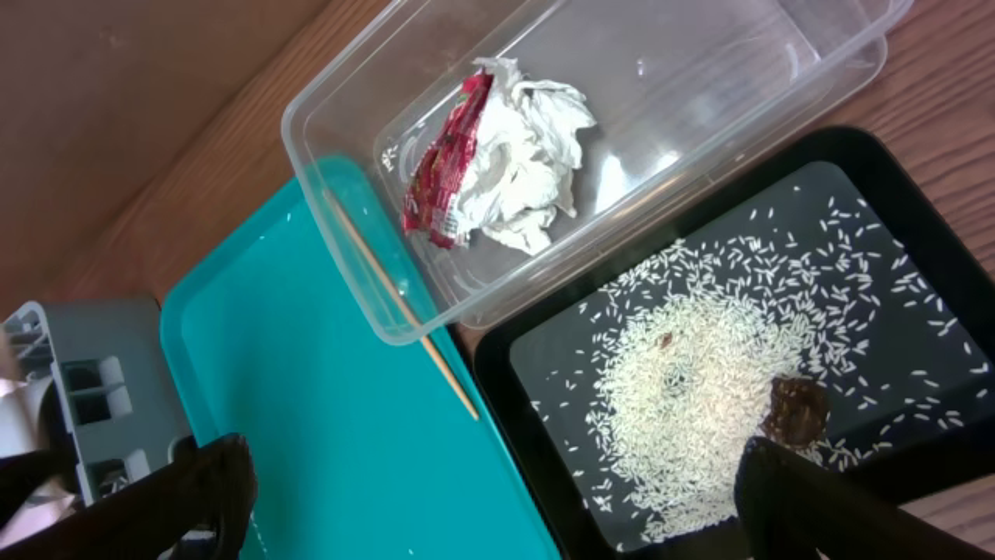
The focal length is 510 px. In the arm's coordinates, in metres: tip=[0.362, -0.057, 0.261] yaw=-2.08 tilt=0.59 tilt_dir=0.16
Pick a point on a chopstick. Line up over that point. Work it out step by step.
Chopstick: at (330, 199)
Where the gripper would land: (645, 338)
Offset right in the image ≈ -0.190 m
Offset up in the image ≈ 0.091 m
Image right, in the arm's axes = (cos(yaw), sin(yaw)) = (cos(-2.08), sin(-2.08)) = (-0.487, -0.873)
Image up, in the arm's axes = (-sin(yaw), cos(yaw)) = (0.873, -0.487)
Move = offset right × image right + offset up × image up = -0.190 × (-0.487, -0.873) + 0.091 × (0.873, -0.487) = (0.172, 0.122) m
New position = tip + move = (0.362, -0.057) + (0.172, 0.122) = (0.534, 0.065) m
Distance to move = √(0.172² + 0.122²) = 0.211 m
Already lined up (within 0.02 m)? 0.211 ≥ 0.02, so no
